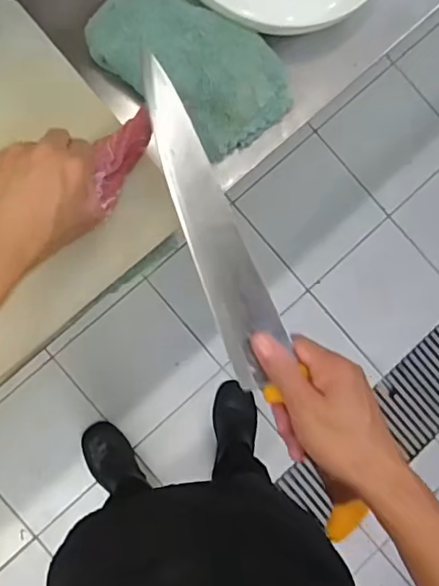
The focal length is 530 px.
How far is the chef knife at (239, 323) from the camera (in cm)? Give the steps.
Edges: (144, 71), (350, 535)
Actual size parallel to the image plane ≈ 40.6 cm
Apparent size = √((350 − 144)² + (535 − 71)²) = 508 px
Distance from the camera = focal length × actual size / apparent size = 530 × 40.6 / 508 = 42.4 cm
